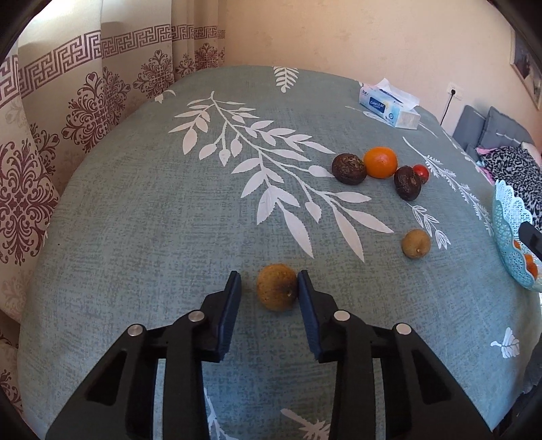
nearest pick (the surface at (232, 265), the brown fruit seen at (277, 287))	The brown fruit seen at (277, 287)
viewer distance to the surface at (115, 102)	30.2 cm
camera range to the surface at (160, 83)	38.1 cm
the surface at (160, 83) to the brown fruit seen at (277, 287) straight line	54.3 cm
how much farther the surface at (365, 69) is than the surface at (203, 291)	71.8 cm
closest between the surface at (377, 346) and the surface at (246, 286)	The surface at (377, 346)
